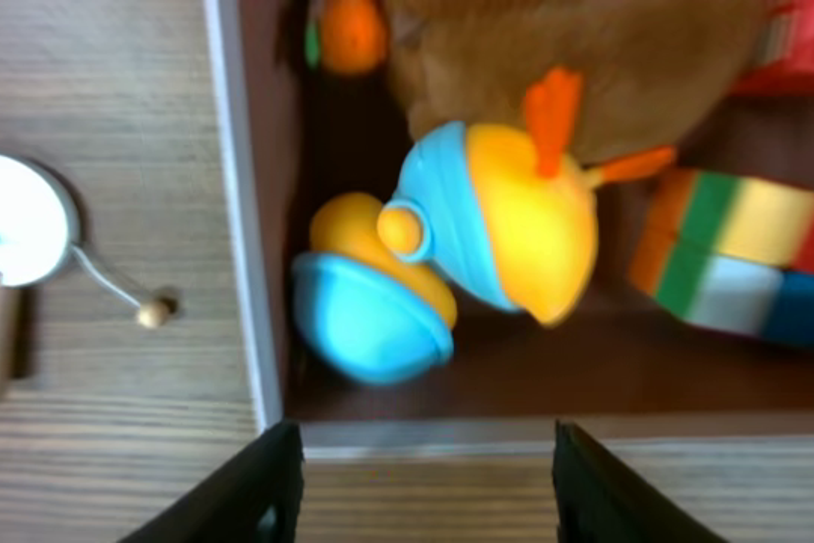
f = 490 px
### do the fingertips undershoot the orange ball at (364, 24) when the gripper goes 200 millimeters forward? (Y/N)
N

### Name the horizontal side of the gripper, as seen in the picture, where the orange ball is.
left

